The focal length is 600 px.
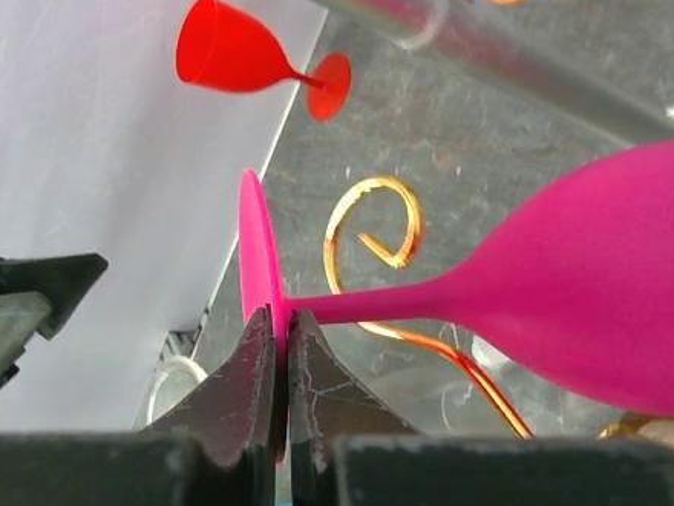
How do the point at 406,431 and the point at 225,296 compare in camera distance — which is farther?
the point at 225,296

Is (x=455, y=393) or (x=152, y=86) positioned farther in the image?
(x=152, y=86)

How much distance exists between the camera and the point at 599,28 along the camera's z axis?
0.427m

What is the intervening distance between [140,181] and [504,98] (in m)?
0.471

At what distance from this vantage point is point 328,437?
75 millimetres

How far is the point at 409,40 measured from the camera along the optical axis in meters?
0.192

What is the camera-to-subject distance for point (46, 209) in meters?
0.709

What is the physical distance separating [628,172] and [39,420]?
92.0 centimetres

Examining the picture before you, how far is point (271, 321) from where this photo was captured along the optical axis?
0.132 m

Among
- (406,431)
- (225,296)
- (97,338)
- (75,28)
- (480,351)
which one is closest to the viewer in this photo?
(406,431)

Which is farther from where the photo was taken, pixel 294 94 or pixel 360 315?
pixel 294 94

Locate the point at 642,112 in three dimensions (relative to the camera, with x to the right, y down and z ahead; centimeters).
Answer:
(13.9, -6.4, 28.3)

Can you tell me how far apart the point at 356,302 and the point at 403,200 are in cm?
40.5

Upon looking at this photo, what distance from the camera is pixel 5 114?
631 mm

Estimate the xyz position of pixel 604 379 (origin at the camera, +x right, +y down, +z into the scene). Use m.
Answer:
(0.067, 0.032, 0.155)

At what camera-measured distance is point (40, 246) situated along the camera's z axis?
72.8 centimetres

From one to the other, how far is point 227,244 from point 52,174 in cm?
26.2

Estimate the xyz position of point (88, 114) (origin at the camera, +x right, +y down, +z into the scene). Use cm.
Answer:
(-29.0, -16.2, 67.7)

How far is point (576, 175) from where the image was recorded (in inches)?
6.72

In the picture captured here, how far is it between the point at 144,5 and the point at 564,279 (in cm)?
63.2

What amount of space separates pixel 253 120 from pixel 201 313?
0.999ft

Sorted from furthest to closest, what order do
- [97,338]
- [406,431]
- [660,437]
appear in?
[97,338] > [660,437] > [406,431]

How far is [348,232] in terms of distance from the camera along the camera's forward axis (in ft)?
1.995
